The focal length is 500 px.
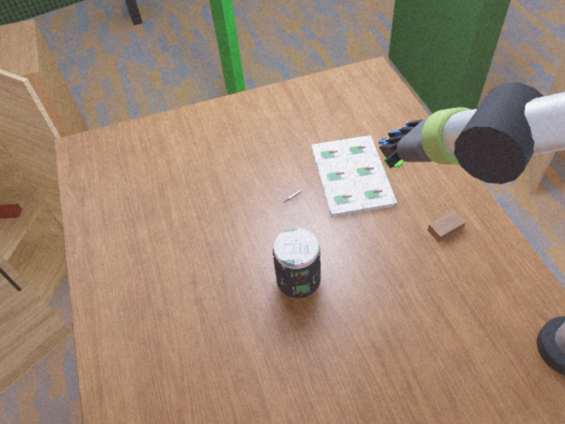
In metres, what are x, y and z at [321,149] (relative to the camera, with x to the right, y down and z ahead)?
(0.096, -0.150, 1.216)

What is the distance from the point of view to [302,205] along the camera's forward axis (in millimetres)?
1132

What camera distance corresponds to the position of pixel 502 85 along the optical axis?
0.557 metres

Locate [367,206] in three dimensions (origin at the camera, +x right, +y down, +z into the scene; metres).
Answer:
(0.187, -0.013, 1.102)

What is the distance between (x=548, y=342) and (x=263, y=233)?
0.588 metres

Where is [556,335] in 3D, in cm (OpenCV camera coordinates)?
(48.5, 21.8, 86.7)

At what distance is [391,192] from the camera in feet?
3.682

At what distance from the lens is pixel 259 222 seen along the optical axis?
1110mm

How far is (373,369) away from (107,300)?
53.4 centimetres

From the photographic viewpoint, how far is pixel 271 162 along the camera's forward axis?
1219 millimetres

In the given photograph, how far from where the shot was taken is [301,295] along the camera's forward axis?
3.203 ft

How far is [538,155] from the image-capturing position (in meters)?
2.175

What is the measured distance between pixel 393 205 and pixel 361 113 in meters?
0.313

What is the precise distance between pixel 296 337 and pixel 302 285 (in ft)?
0.322

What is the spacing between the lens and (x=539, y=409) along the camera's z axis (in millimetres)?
829

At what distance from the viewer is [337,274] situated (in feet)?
3.334
